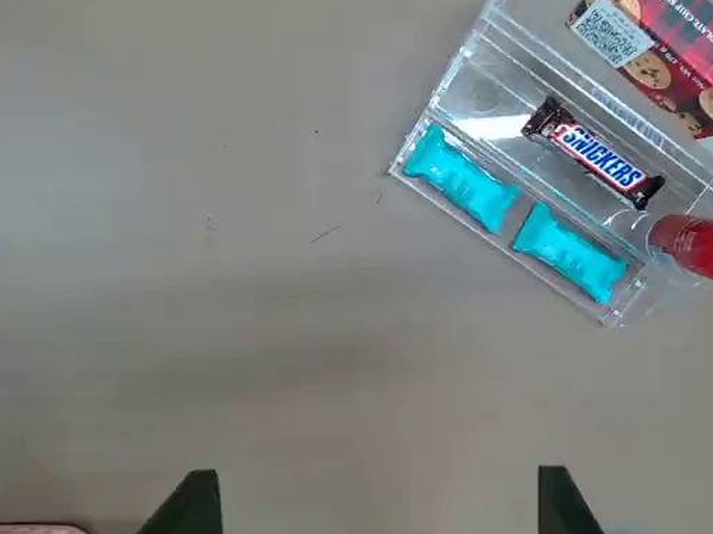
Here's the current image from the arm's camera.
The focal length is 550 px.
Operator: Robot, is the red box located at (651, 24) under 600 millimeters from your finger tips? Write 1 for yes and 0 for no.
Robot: 1
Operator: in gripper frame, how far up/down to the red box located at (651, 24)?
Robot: Up by 199 millimeters.
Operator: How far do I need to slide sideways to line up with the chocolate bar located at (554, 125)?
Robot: Right by 138 millimeters.
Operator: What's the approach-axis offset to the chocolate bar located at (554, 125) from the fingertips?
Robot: 369 millimeters.
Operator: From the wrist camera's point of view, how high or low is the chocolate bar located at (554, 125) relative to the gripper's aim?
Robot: Up by 156 millimeters.
